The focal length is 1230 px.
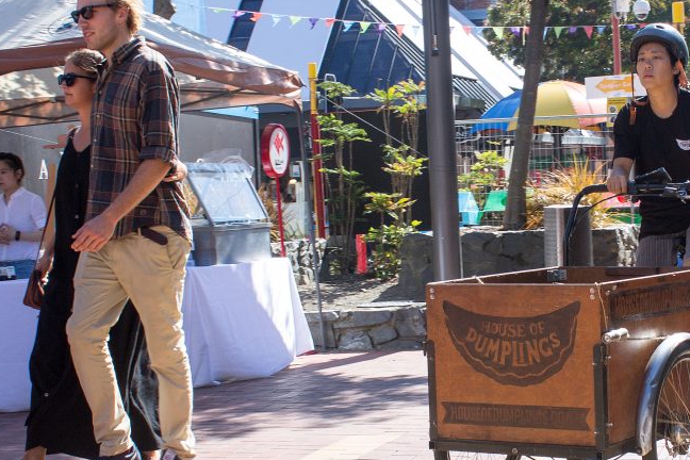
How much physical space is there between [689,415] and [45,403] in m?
2.89

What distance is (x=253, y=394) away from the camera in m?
8.56

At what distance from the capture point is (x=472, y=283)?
15.1ft

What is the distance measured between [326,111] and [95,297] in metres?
11.9

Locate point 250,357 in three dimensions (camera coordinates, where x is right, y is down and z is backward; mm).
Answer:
(-692, 937, -9101)

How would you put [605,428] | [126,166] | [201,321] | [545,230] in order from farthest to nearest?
[545,230] → [201,321] → [126,166] → [605,428]

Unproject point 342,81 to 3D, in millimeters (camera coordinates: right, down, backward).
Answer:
(-58, -3439, -28565)

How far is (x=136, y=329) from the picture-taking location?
5.94 metres

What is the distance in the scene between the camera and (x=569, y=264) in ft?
17.9

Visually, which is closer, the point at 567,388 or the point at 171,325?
the point at 567,388

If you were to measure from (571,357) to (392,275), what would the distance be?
988 centimetres

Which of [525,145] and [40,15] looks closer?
[40,15]

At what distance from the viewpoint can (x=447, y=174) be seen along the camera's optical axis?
33.3 feet

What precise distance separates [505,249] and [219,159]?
11.8ft

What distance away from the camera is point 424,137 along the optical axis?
16.6 m

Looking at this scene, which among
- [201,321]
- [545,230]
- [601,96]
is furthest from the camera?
[601,96]

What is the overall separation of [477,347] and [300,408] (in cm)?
358

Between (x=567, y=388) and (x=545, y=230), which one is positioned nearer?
(x=567, y=388)

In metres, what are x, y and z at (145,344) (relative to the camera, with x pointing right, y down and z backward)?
(-0.97, 0.56, -6.05)

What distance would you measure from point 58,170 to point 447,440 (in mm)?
2347

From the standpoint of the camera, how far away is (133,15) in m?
5.63

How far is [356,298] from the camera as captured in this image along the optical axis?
42.2 ft

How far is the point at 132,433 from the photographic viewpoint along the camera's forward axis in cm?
599
